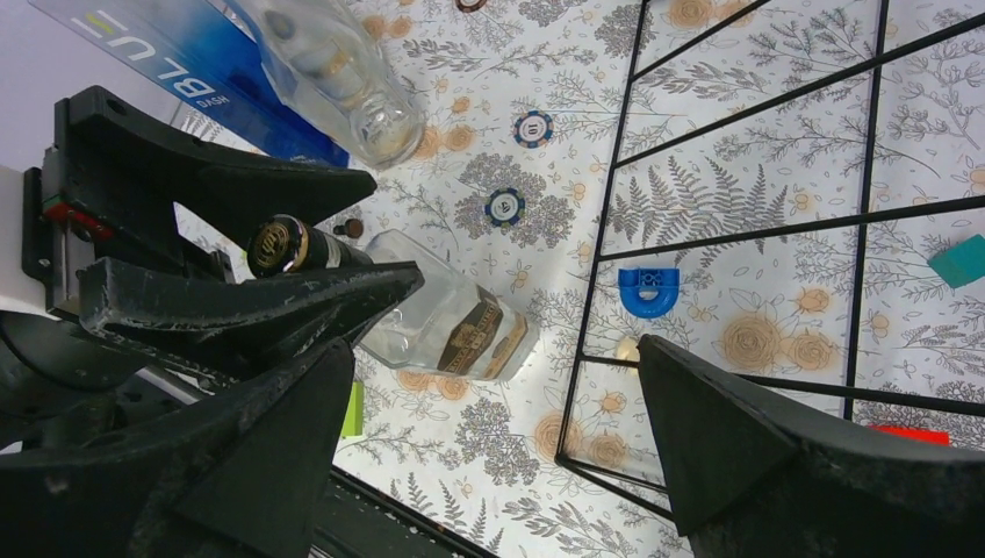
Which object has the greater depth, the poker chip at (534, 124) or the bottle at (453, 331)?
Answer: The poker chip.
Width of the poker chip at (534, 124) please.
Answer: Approximately 3.8 cm.
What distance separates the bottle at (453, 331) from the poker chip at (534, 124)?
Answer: Approximately 28.5 cm.
